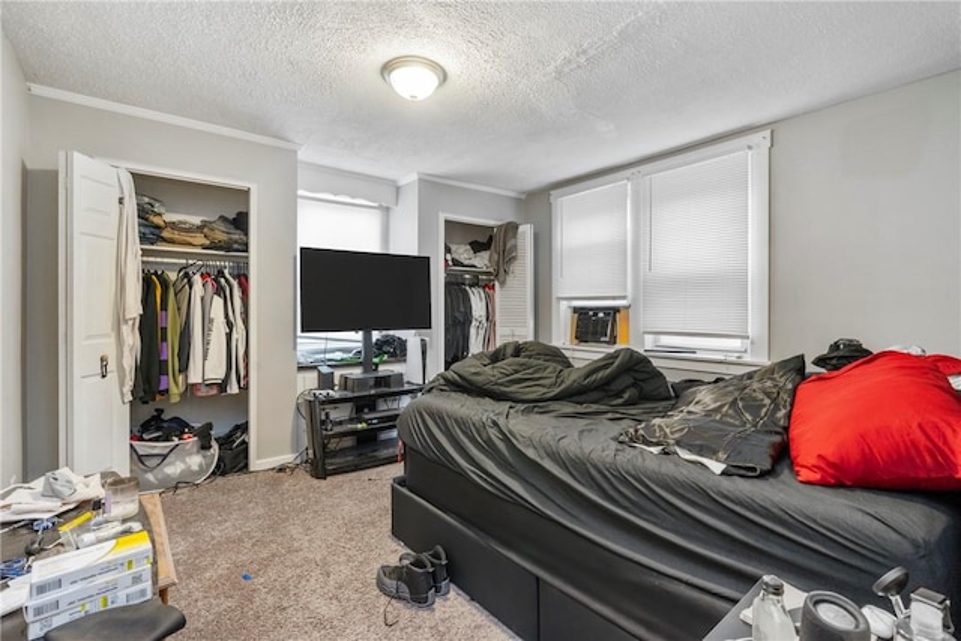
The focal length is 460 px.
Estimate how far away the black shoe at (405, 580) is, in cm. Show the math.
Edge pixels: (375, 579), (433, 579)
Real size across the line of sight ≈ 24.3 cm
Size in pixels = 433 − 375 = 58 px
Depth = focal length × real size ÷ size in pixels = 460 × 24.3 ÷ 58 = 192.7 cm
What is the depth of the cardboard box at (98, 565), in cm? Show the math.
Edge pixels: (30, 582), (152, 544)
Real size across the line of sight ≈ 29.2 cm
Size in pixels = √((152 − 30)² + (582 − 544)²) = 128 px
Depth = focal length × real size ÷ size in pixels = 460 × 29.2 ÷ 128 = 104.9 cm
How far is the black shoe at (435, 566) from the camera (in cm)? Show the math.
Edge pixels: (403, 553), (446, 595)
Real size across the line of sight ≈ 25.7 cm
Size in pixels = √((446 − 403)² + (595 − 553)²) = 60 px
Depth = focal length × real size ÷ size in pixels = 460 × 25.7 ÷ 60 = 197.0 cm
